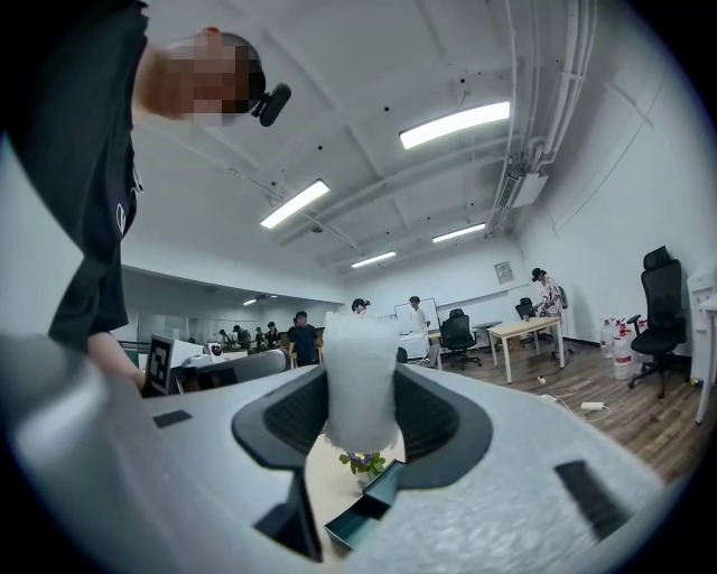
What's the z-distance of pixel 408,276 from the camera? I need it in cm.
523.9 cm

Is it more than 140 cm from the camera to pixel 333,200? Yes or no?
yes

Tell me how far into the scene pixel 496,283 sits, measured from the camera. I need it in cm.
402.4 cm

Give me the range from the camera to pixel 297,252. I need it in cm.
449.9 cm

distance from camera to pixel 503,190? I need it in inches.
90.8 in

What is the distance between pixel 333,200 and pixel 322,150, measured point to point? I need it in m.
1.082 m

